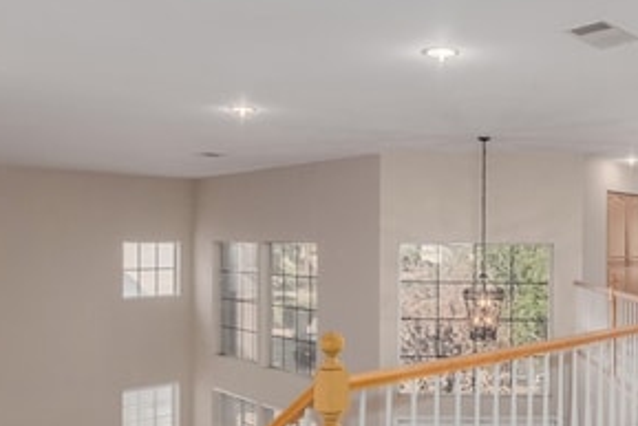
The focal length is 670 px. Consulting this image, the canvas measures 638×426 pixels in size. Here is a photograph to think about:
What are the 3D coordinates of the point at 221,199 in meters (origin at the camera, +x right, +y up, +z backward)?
(-1.41, 0.19, -10.77)

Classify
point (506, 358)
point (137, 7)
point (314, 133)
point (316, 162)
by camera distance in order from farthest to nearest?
point (316, 162)
point (314, 133)
point (137, 7)
point (506, 358)

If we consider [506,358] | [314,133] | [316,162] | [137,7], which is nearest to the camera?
[506,358]

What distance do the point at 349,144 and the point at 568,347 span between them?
4.70 meters

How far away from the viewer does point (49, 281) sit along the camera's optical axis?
9830mm

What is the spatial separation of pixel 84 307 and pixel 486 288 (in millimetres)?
5697

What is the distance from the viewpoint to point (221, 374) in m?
10.5

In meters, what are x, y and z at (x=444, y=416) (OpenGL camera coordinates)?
(1.46, -2.33, -7.44)

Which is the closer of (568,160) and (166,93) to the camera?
(166,93)

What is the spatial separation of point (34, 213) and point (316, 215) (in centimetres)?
384

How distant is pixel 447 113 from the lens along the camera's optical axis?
5.74 metres

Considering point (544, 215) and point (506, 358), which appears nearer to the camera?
point (506, 358)

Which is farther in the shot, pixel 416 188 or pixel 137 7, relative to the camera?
pixel 416 188

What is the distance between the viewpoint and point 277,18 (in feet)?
11.3

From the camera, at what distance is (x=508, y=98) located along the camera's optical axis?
5.05m

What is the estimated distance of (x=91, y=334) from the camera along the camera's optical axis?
1009cm

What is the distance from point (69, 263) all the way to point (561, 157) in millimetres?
6843

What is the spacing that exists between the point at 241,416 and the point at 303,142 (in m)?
4.87

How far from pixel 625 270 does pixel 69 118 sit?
6954mm

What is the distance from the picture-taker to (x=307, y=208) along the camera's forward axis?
358 inches

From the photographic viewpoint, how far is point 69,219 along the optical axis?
1005 centimetres

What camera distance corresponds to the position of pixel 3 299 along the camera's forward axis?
9.48 metres

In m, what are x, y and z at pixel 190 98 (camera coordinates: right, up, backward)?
(-0.91, 0.85, -5.31)
